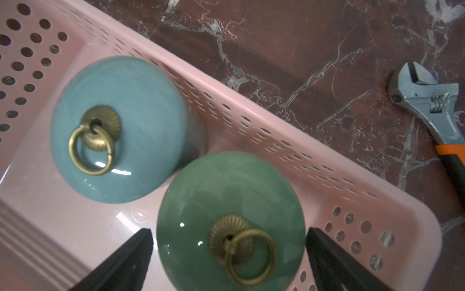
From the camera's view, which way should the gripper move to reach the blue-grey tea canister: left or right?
left
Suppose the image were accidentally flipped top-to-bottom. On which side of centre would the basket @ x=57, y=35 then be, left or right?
left
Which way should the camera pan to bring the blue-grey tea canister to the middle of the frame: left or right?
left
